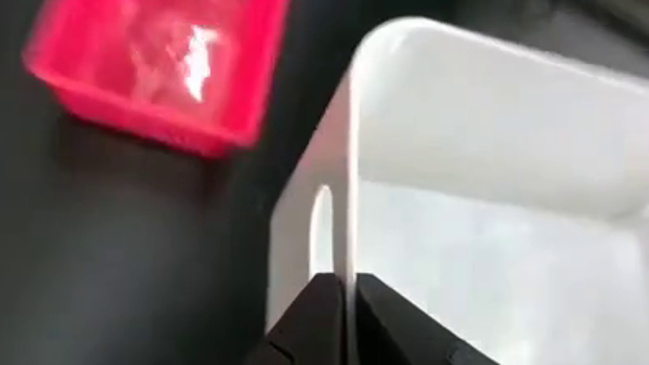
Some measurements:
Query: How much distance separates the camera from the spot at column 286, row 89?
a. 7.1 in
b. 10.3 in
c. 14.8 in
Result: c
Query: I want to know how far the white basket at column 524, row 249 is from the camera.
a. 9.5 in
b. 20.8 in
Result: a
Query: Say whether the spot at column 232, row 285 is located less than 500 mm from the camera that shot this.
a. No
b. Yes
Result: b
